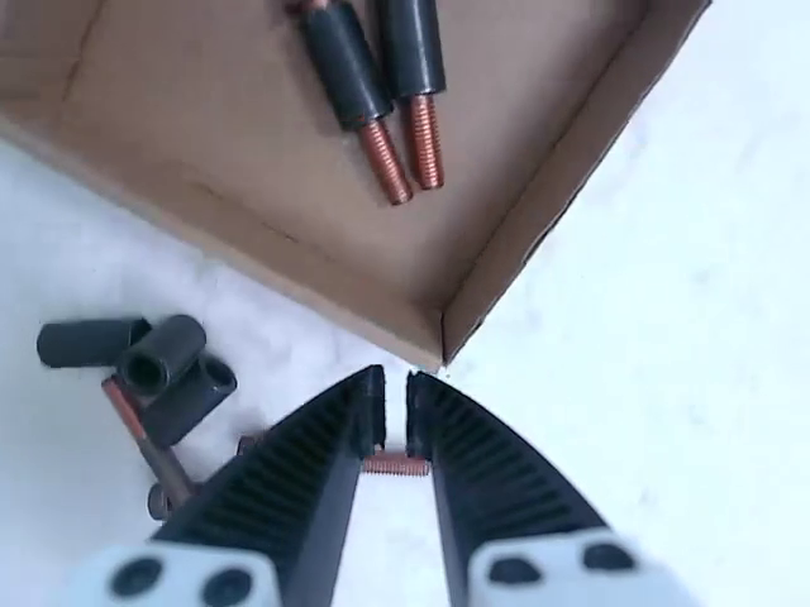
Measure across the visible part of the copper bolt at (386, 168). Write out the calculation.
Physical span: about 2.7 cm
Edge pixels: (368, 123), (401, 202)
Span in pixels = sqrt((401 - 368)^2 + (202 - 123)^2) = 86 px
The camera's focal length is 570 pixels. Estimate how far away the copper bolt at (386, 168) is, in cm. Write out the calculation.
Distance from the camera = focal length * physical span / span in pixels = 570 * 2.7 / 86 = 17.9 cm
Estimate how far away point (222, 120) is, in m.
0.187
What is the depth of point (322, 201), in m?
0.196
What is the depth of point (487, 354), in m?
0.216
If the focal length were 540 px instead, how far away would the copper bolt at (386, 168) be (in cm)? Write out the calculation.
Distance from the camera = focal length * physical span / span in pixels = 540 * 2.7 / 86 = 17.0 cm
